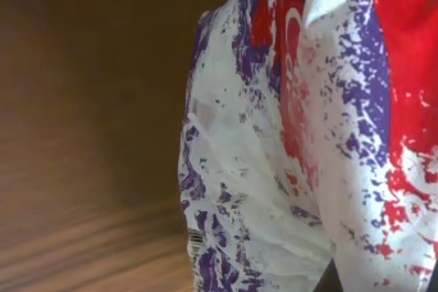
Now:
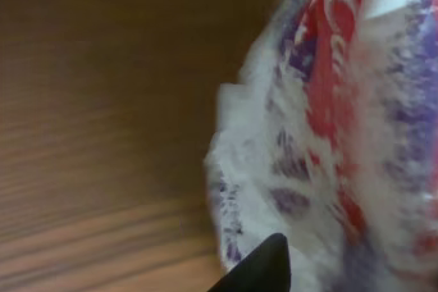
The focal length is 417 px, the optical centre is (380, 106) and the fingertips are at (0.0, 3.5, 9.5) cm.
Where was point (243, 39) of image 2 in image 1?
[188, 55]
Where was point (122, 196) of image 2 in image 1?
[89, 208]
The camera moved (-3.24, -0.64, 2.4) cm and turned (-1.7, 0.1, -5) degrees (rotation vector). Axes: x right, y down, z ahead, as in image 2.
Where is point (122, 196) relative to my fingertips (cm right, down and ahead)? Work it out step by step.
Match in image 1: (89, 208)
Lens distortion: small
Without the rotation = (89, 208) rotated by (1.7, -0.1, 5) degrees = (82, 170)
Disparity in x = 82 - 122 = -40 px
Pixels from centre = 82 - 380 = -298 px
Depth = (focal length * move right - pixels from centre * move ahead) / disparity = (417 * (-3.24) - (-298) * 2.4) / (-40) = (-1351.08 - (-715.2)) / (-40) = -635.88 / (-40) = 15.9 cm
Right of the camera: about -10.0 cm
Down from the camera: about 3.5 cm
Offset = (right, down, depth) - fingertips = (-10.0, 3.5, 15.9) - (0.0, 3.5, 9.5) = (-10.0, 0.0, 6.4) cm
If I closed now, would that point be between the fingertips? no
